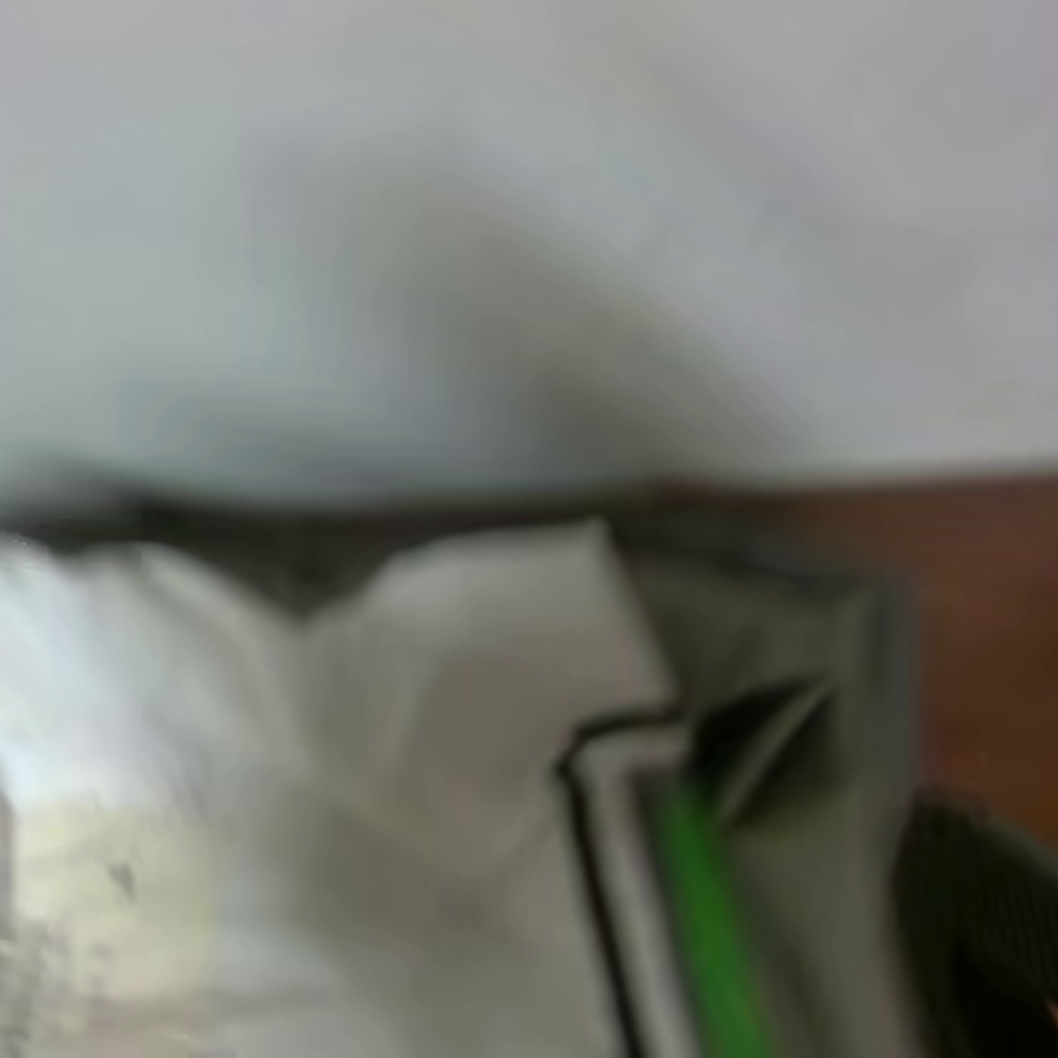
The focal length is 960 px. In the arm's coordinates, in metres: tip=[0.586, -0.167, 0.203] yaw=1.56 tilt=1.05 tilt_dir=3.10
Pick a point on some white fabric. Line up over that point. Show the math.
White fabric: pixel (243, 788)
Spot straight below the gripper: (381, 1026)
Offset right in the picture ≈ -0.030 m
Offset up in the picture ≈ 0.045 m
Picture right, in the arm's axes = (cos(yaw), sin(yaw)) = (cos(1.56), sin(1.56)) = (0.011, 1.000)
Picture up, in the arm's axes = (-sin(yaw), cos(yaw)) = (-1.000, 0.011)
Move = offset right × picture right + offset up × picture up = -0.030 × (0.011, 1.000) + 0.045 × (-1.000, 0.011) = (-0.045, -0.030) m
New position = tip + move = (0.586, -0.167) + (-0.045, -0.030) = (0.541, -0.197) m
Length of the move = √((-0.045)² + (-0.030)²) = 0.054 m
Lined up already (within 0.02 m)? 0.054 ≥ 0.02, so no
